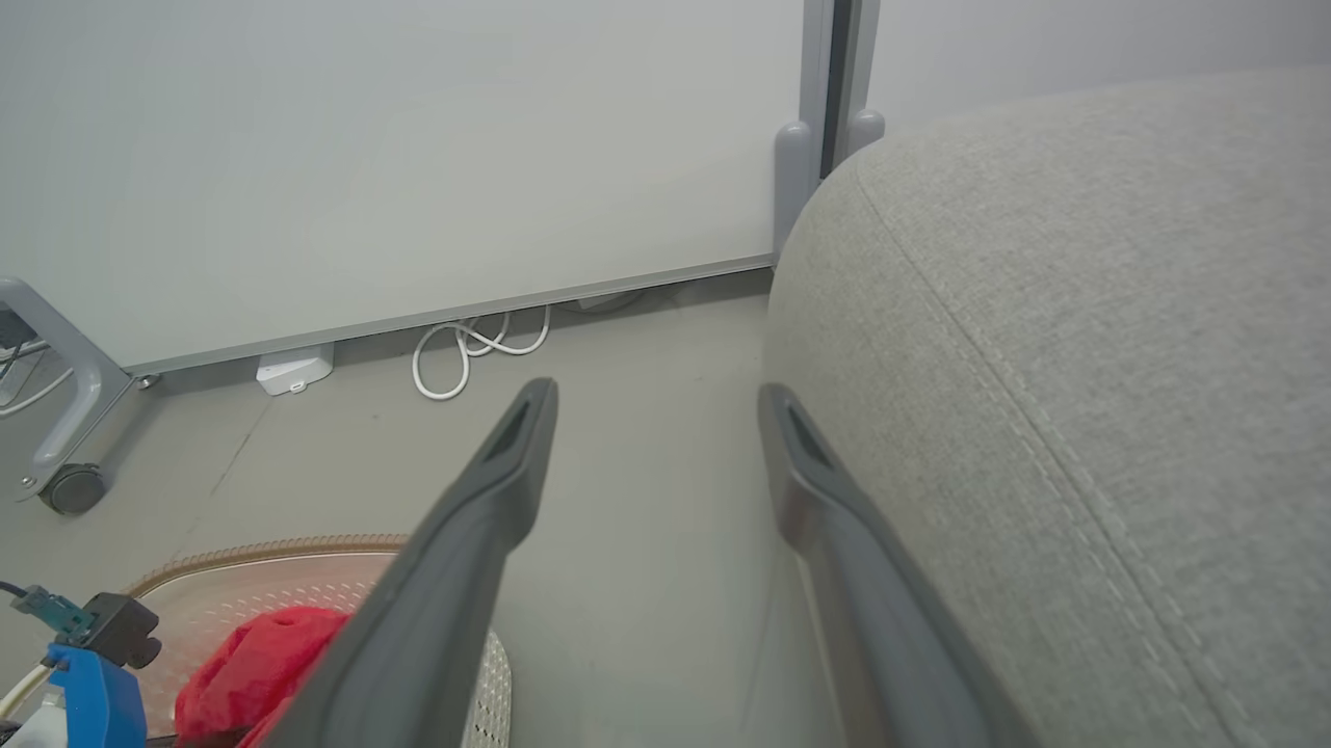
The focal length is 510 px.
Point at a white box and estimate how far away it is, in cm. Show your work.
Pixel: (295, 369)
Edge pixels: (256, 377), (331, 364)
Size in the image = √((331 − 256)² + (377 − 364)²) = 76 px
Actual size ≈ 10.0 cm
Depth = focal length × actual size ÷ size in the image = 510 × 10.0 ÷ 76 = 67.1 cm
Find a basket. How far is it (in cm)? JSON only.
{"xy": [343, 550], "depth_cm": 35.1}
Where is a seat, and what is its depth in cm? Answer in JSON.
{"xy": [1092, 365], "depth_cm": 14.1}
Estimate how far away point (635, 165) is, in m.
0.556
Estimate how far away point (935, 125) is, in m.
0.270
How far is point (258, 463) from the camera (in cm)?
62.1
